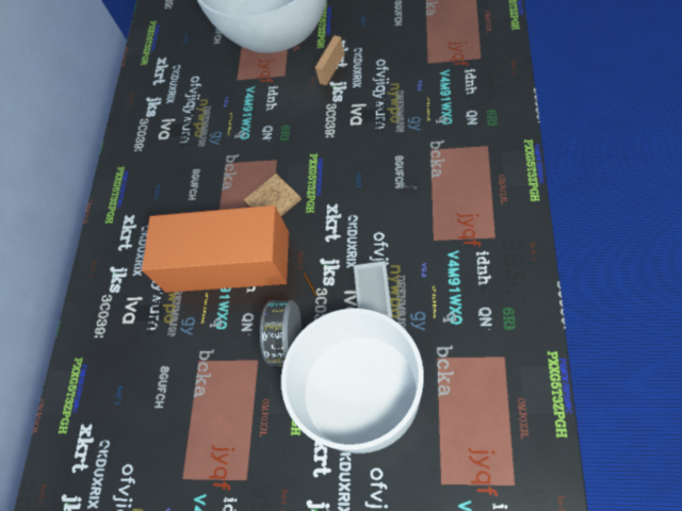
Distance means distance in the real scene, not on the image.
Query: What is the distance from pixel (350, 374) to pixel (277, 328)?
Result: ~0.12 m.
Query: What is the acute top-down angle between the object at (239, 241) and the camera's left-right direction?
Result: ~0°.
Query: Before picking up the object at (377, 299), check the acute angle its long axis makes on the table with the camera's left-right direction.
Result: ~86°.
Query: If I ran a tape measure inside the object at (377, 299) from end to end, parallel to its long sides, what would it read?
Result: ~0.07 m.
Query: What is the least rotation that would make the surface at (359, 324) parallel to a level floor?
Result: ~84°.
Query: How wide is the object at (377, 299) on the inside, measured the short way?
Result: ~0.03 m.
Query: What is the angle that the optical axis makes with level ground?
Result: ~63°.
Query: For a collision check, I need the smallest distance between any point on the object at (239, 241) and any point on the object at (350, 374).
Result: ~0.10 m.
